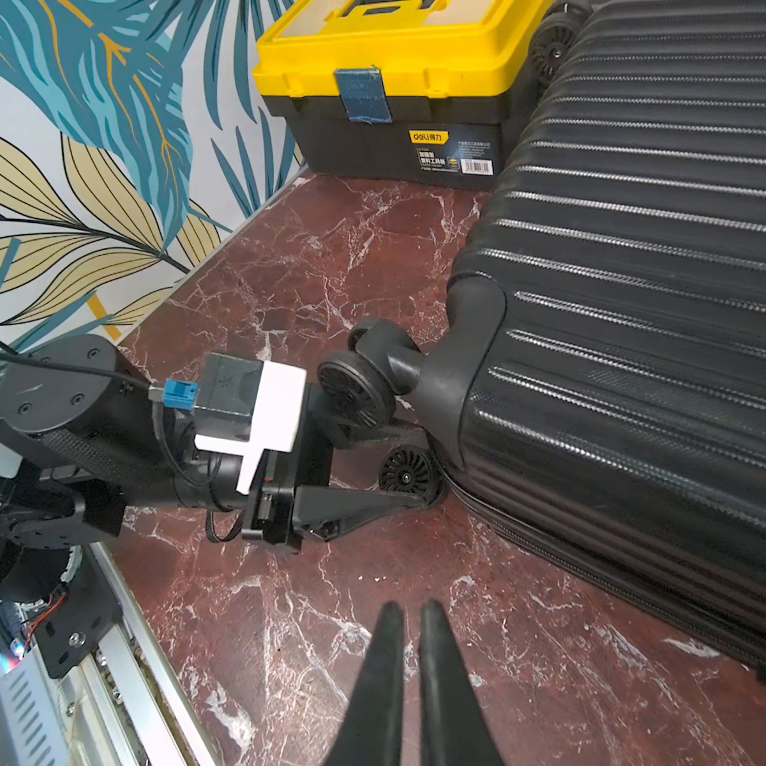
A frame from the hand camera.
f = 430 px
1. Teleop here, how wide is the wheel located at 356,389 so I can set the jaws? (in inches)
Close to 1.9 inches.
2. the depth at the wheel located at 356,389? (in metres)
Around 0.246 metres.
